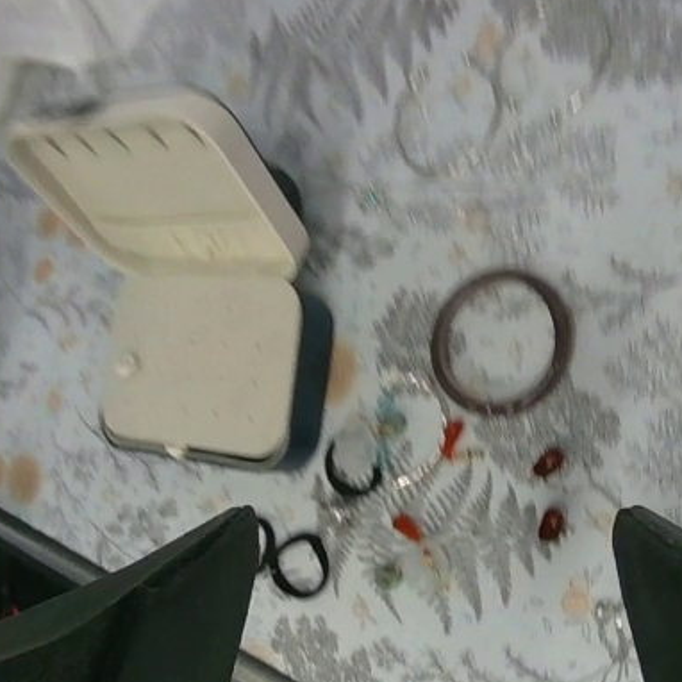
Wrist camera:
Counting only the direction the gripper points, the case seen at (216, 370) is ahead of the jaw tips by twenty-one centimetres.
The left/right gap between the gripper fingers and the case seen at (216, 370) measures thirteen centimetres to the left.
